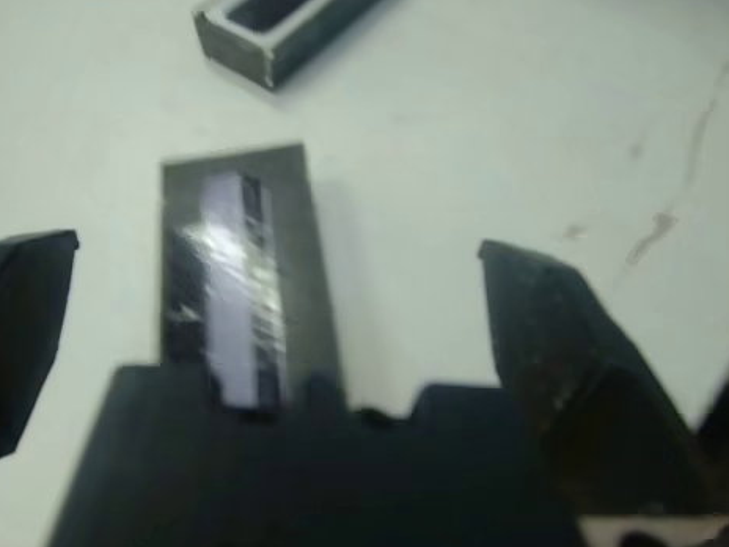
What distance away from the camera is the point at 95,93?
0.208 metres

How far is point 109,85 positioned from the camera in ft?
0.692

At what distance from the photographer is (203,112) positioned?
20.6 centimetres

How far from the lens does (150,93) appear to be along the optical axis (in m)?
0.210

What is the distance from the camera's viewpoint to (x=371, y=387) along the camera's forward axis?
0.504ft

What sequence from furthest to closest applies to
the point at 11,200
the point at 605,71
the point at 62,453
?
the point at 605,71 > the point at 11,200 > the point at 62,453

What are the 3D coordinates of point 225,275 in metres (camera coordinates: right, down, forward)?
(-0.042, 0.001, 0.136)

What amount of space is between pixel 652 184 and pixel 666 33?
92mm

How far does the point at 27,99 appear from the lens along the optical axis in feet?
0.671

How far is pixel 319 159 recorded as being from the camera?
0.196 m

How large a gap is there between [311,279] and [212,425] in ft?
0.307

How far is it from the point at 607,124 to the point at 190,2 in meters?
0.211

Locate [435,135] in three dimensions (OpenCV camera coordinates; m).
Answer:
(0.029, -0.058, 0.205)

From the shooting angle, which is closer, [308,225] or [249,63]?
[308,225]

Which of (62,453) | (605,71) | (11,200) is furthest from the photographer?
(605,71)

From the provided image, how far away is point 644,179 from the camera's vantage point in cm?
20.0

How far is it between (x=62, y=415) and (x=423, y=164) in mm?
165

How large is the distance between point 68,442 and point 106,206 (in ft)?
0.310

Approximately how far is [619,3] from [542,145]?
10.3 centimetres

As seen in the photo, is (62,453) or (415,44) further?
(415,44)

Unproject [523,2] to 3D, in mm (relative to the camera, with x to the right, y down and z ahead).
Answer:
(76, -132, 247)

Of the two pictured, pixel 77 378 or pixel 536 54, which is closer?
pixel 77 378

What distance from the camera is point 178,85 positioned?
213 millimetres
